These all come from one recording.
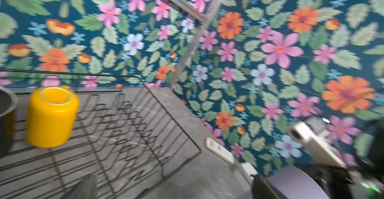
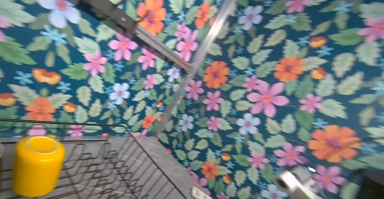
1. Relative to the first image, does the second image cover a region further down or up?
up
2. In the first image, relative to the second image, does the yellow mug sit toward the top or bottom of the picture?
top
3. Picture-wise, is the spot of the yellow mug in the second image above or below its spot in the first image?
below
